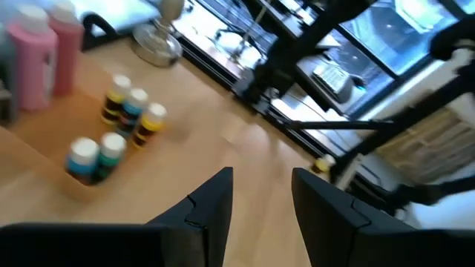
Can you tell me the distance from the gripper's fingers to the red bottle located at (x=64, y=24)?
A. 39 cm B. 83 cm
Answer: A. 39 cm
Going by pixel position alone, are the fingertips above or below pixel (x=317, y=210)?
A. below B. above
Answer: B. above
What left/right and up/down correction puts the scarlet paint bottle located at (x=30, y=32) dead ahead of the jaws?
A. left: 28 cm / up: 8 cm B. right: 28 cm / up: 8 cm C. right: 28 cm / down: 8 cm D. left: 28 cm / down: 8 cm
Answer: A. left: 28 cm / up: 8 cm
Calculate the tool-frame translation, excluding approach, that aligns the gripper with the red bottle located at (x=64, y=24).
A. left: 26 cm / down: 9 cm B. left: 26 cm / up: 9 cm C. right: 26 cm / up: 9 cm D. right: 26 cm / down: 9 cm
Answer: B. left: 26 cm / up: 9 cm
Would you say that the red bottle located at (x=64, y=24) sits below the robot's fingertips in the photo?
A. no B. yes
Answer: A. no
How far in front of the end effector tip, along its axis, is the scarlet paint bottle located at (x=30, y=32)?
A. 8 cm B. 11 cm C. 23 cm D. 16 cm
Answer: C. 23 cm
